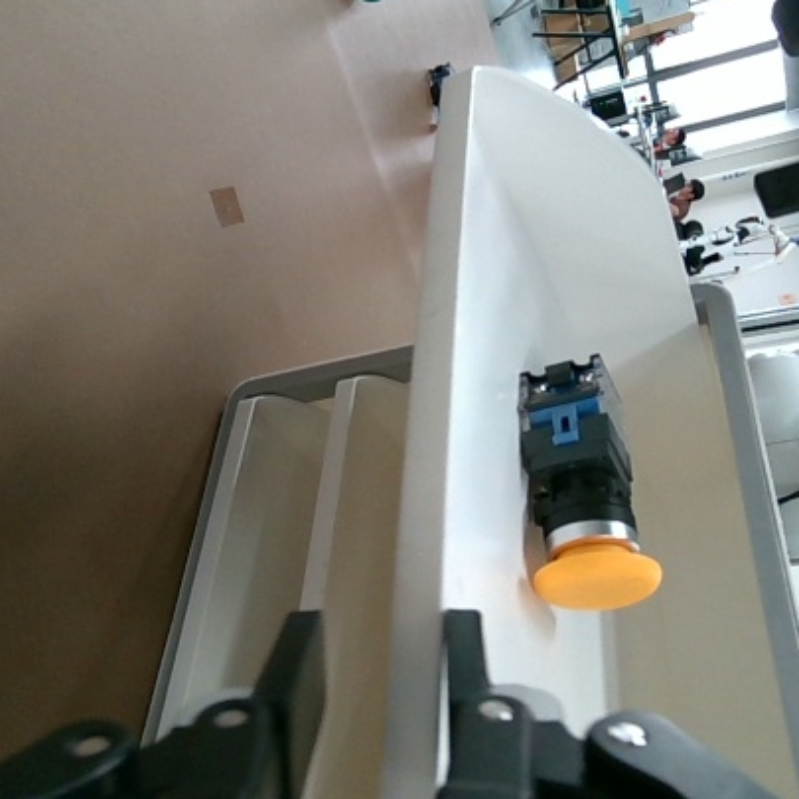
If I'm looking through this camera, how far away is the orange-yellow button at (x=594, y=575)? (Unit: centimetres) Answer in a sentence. The estimated depth of the orange-yellow button at (x=594, y=575) from the camera is 23.7 cm.
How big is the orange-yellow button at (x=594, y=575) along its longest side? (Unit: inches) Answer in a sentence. At its longest, the orange-yellow button at (x=594, y=575) measures roughly 1.5 in.
